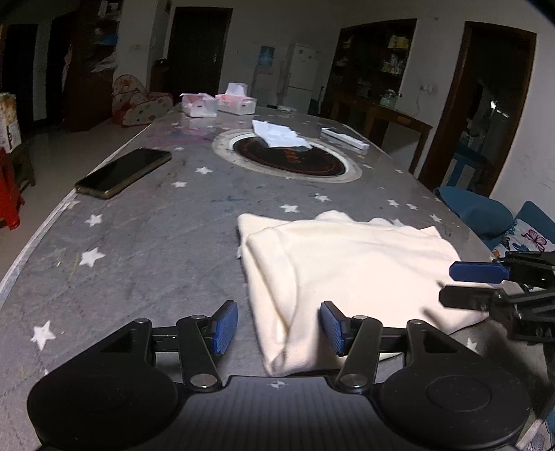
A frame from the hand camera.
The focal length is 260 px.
cream garment (x, y) ... (347,267)
black phone (x, y) ... (123,171)
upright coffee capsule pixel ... no upright coffee capsule visible
the grey star-patterned table at (156,243) depth estimate ... 22.5 cm
white cloth position in the image ... (277,133)
